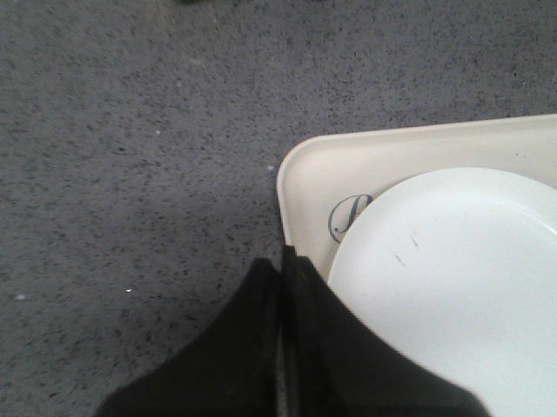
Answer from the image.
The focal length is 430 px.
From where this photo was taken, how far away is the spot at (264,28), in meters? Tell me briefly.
The spot at (264,28) appears at a camera distance of 0.308m.

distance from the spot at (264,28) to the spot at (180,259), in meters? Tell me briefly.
The vector from the spot at (264,28) to the spot at (180,259) has a length of 0.175m.

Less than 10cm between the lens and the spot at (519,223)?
no

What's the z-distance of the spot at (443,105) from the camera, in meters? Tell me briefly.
Looking through the camera, the spot at (443,105) is about 0.292m away.

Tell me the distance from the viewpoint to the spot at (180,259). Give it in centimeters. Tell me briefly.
Measured from the camera, the spot at (180,259) is 24.3cm away.

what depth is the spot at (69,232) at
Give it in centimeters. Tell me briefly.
From the viewpoint of this photo, the spot at (69,232) is 24.4cm away.

